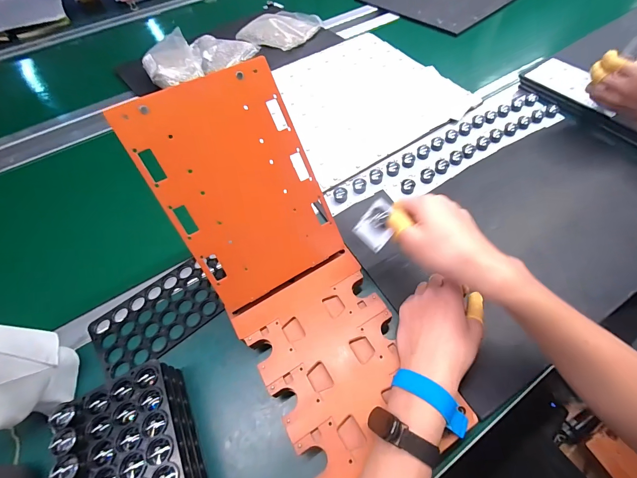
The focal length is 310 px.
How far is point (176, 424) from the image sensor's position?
313 mm

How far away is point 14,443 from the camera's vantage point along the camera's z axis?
0.36 meters

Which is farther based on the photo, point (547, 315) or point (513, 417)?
point (513, 417)

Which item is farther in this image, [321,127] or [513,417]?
[513,417]

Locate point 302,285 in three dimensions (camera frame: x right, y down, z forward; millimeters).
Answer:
(-18, 58, 390)

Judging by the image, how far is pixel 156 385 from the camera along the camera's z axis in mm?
327

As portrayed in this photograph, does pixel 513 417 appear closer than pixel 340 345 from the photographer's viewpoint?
No

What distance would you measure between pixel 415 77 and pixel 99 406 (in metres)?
0.76

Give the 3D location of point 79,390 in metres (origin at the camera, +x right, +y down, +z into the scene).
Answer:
(-0.282, 0.180, 0.387)

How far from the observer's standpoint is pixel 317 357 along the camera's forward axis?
342mm

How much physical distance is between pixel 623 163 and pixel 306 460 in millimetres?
637

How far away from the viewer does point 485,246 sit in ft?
0.94

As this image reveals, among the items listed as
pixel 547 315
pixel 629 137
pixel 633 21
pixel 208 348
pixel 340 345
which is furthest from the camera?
pixel 633 21

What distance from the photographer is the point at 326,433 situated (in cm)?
30.3

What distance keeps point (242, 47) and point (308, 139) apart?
0.38 m

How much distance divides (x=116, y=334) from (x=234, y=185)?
0.26 m

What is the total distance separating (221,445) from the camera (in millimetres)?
333

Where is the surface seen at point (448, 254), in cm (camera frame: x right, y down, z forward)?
(12.2, 1.5, 28.1)

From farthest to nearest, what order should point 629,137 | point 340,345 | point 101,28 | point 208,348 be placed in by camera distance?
point 101,28
point 629,137
point 208,348
point 340,345

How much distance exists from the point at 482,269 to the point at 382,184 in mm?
263

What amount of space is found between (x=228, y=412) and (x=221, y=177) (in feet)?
0.85

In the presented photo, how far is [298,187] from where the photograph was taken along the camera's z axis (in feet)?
1.20

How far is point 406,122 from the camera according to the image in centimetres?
59.0
